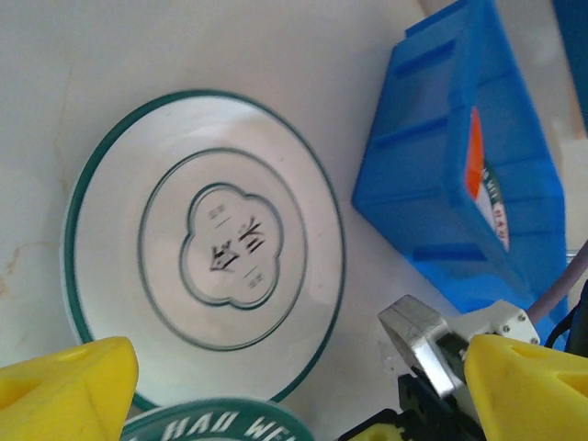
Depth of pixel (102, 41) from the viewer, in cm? roughly 17.5cm
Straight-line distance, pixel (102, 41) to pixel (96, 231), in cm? roughly 9.6cm
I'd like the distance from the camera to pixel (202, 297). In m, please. roughly 0.193m
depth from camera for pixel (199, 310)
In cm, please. roughly 19.1cm
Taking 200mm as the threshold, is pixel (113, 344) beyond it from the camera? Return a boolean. false
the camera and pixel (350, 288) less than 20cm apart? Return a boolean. false
